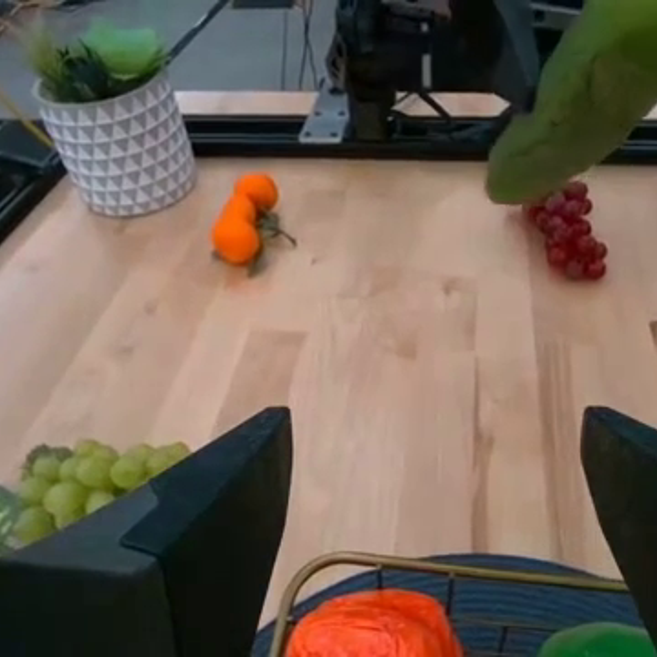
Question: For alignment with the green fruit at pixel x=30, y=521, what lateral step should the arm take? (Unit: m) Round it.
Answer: left: 0.22m

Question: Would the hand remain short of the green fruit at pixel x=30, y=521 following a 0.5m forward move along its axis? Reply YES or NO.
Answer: NO

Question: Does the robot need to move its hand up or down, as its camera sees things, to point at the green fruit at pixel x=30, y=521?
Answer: down

